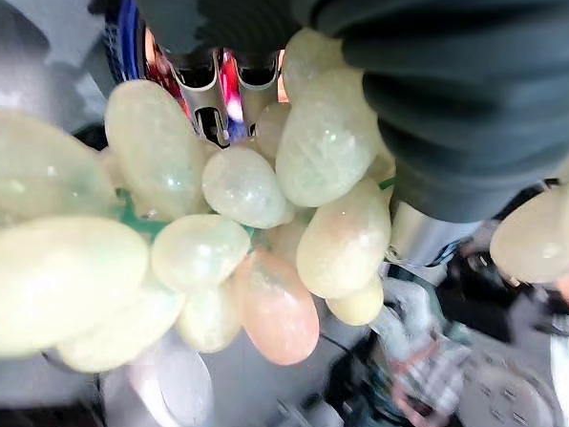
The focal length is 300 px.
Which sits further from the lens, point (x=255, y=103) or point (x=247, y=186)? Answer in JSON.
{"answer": "point (x=255, y=103)"}
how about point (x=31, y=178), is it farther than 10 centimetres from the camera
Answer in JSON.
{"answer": false}
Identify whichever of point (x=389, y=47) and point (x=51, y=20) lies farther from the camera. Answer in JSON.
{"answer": "point (x=51, y=20)"}
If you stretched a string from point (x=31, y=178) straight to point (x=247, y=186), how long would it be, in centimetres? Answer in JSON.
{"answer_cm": 5.3}
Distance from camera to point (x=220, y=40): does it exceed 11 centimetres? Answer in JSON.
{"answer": false}
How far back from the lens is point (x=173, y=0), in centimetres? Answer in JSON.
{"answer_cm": 6.8}
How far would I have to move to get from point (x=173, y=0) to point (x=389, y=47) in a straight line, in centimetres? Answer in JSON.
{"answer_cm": 4.8}
